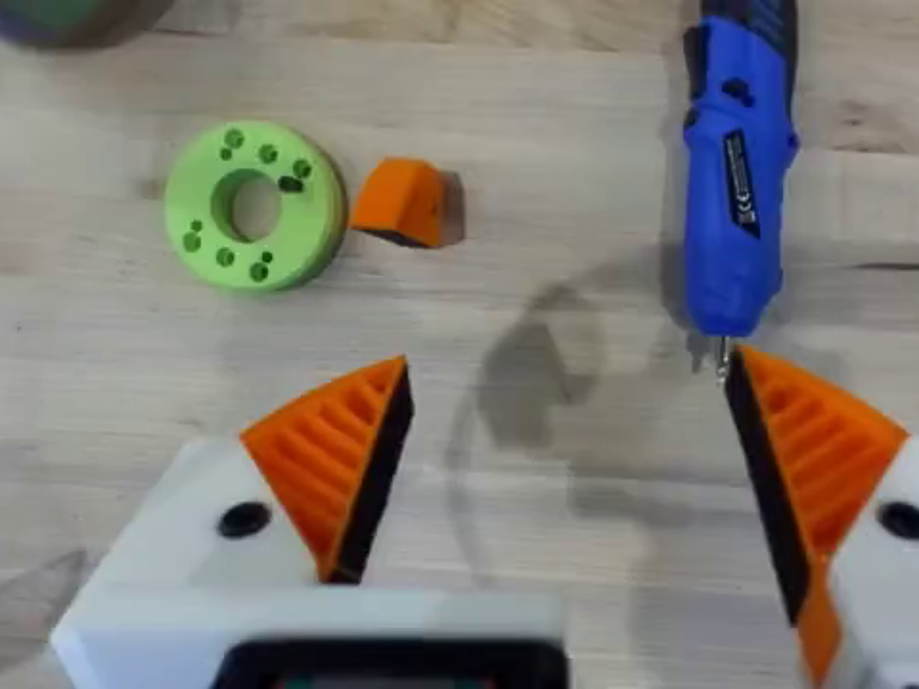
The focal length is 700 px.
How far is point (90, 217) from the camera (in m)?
0.382
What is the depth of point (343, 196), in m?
0.374
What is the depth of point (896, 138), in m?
0.363
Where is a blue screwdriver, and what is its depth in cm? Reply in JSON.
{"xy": [743, 144], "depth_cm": 32.5}
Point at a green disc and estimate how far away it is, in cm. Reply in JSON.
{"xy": [246, 152], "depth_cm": 35.7}
